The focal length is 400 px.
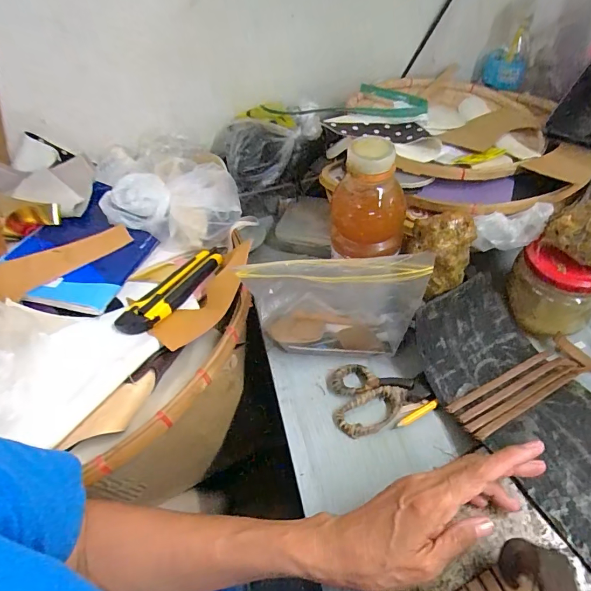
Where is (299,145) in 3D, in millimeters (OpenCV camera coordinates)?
(10, -196, 563)

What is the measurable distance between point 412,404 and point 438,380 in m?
0.036

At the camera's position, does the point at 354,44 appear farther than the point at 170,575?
Yes

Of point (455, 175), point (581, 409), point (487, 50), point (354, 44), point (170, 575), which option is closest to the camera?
point (170, 575)

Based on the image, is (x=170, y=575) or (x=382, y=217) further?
(x=382, y=217)

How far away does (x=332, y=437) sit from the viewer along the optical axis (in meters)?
0.380

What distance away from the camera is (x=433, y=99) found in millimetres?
572

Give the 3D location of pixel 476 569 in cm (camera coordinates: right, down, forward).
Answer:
(13.5, 20.4, 26.6)

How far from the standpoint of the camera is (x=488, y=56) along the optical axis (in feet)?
1.947

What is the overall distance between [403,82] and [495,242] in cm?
30.8

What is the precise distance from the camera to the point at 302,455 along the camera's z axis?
0.371 meters

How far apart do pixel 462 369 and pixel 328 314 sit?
0.510 ft

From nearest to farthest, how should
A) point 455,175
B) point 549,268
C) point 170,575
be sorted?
1. point 170,575
2. point 549,268
3. point 455,175

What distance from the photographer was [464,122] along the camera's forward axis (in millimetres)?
523

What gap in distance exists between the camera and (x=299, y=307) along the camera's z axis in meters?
0.449

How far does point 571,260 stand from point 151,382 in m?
0.417

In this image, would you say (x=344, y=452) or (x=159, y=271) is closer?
(x=344, y=452)

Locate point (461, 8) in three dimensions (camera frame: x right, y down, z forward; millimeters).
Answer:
(232, -388, 566)

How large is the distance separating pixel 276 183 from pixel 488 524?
456 mm

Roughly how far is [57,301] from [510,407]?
1.538 feet

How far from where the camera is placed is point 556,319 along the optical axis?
0.392m

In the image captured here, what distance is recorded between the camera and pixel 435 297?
38.0 cm

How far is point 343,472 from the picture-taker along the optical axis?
35.9cm
